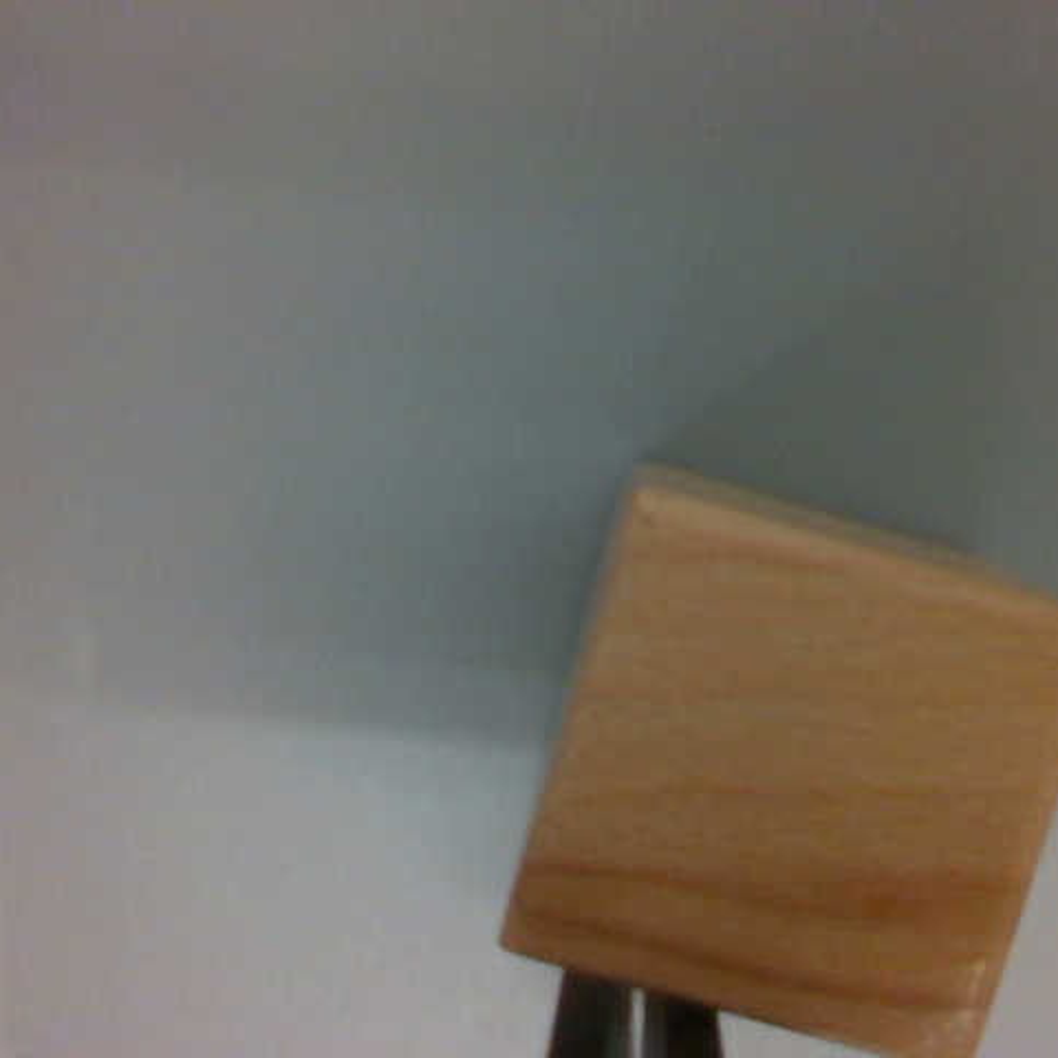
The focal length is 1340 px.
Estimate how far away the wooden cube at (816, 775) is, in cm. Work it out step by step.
Real size ≈ 4.3 cm
Edges: (569, 703), (1040, 841)
Size in pixels = sqrt((1040 - 569)^2 + (841 - 703)^2) = 491 px
Distance from the camera = focal length * real size / size in pixels = 1340 * 4.3 / 491 = 11.7 cm
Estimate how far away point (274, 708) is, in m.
0.152
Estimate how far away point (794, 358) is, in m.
0.148
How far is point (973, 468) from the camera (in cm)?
15.0
